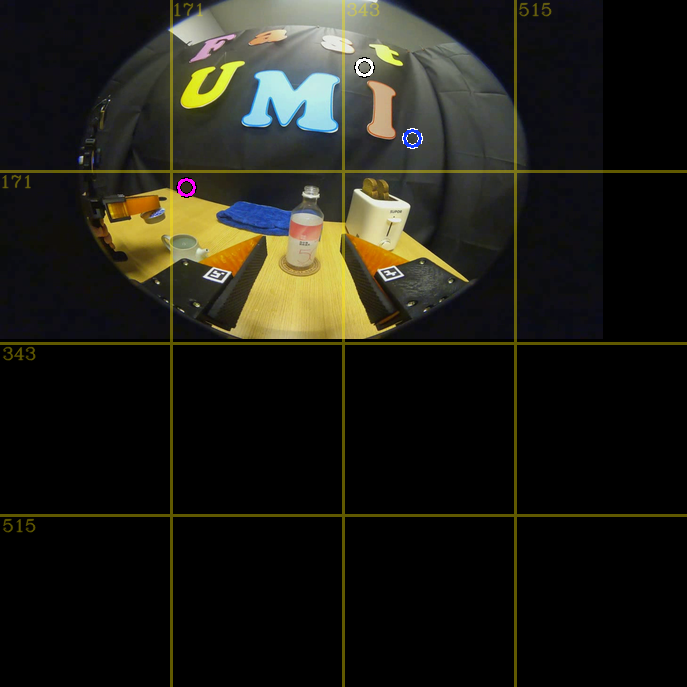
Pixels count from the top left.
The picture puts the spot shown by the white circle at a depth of 47.8 centimeters.
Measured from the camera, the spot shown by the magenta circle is 50.9 centimeters away.
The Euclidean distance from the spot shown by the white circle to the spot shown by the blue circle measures 42.3 centimeters.
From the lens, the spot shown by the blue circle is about 49.1 centimeters away.
